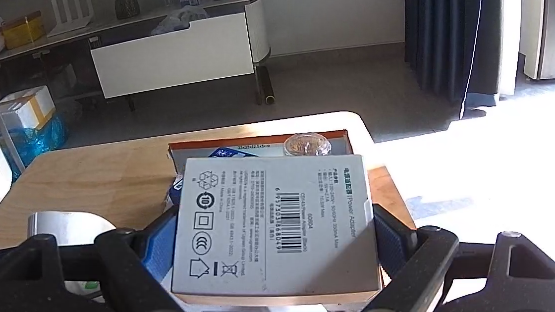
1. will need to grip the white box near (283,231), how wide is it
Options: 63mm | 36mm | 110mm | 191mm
63mm
